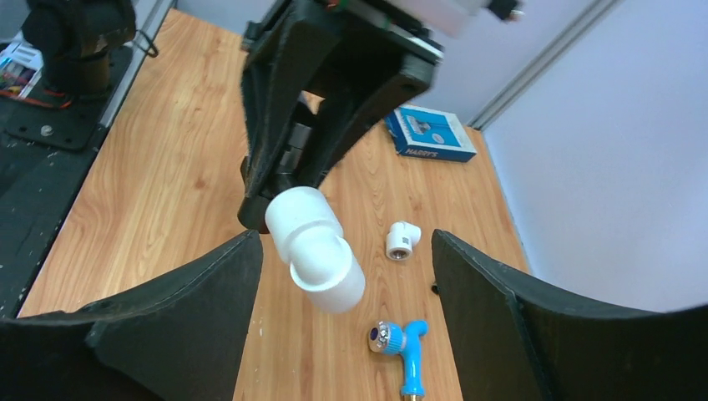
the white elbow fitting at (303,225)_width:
0.030 m
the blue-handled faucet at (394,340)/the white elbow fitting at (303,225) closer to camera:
the white elbow fitting
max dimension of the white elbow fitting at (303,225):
0.072 m
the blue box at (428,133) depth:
0.707 m
